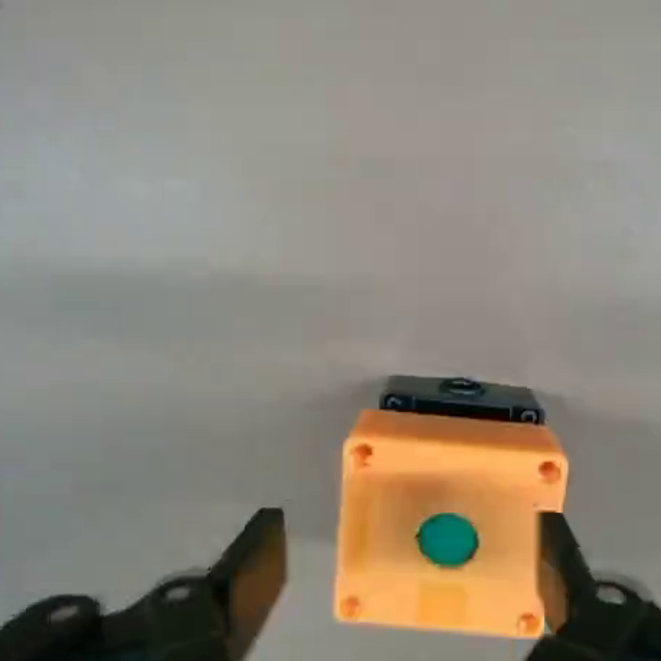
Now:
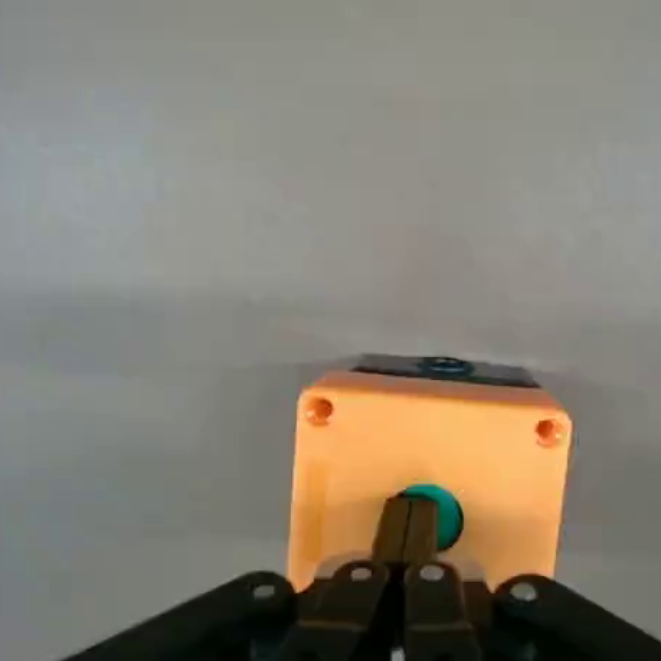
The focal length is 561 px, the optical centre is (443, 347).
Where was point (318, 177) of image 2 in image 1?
[354, 225]
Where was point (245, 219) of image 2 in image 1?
[291, 260]
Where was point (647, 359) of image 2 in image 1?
[636, 383]
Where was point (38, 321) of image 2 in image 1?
[115, 345]
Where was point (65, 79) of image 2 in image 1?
[140, 142]
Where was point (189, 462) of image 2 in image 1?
[241, 466]
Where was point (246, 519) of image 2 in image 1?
[290, 514]
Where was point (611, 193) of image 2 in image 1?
[607, 240]
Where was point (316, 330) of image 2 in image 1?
[351, 355]
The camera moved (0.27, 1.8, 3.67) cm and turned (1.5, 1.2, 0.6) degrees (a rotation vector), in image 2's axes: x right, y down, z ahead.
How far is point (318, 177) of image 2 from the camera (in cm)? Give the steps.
Match in image 1: (354, 225)
Lens distortion: small
Corrected for the turn = (354, 225) rotated by (-1.5, -1.2, -0.6) degrees = (341, 241)
Disparity in y = 241 - 177 = 64 px
Pixels from centre = 241 - 347 = -106 px
Depth = (focal length * move down - pixels from centre * move ahead) / disparity = (561 * 1.8 - (-106) * 3.67) / 64 = (1009.8 - (-389.02)) / 64 = 1398.82 / 64 = 21.9 cm
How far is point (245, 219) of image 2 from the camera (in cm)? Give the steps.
Match in image 1: (291, 260)
Lens distortion: small
Corrected for the turn = (291, 260) rotated by (-1.5, -1.2, -0.6) degrees = (278, 276)
Disparity in y = 276 - 219 = 57 px
Pixels from centre = 276 - 347 = -71 px
Depth = (focal length * move down - pixels from centre * move ahead) / disparity = (561 * 1.8 - (-71) * 3.67) / 57 = (1009.8 - (-260.57)) / 57 = 1270.37 / 57 = 22.3 cm
